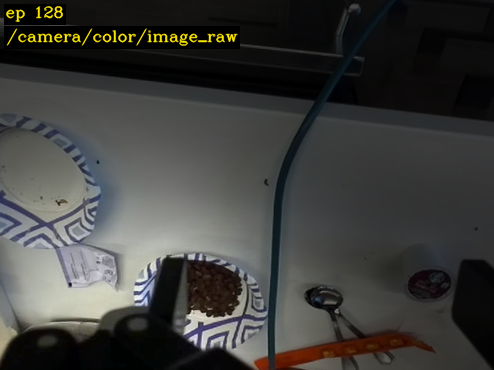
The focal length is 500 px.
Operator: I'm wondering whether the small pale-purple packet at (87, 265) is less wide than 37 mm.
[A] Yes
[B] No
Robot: [B] No
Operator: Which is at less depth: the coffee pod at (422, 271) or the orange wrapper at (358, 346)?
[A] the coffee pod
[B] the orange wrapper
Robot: [A] the coffee pod
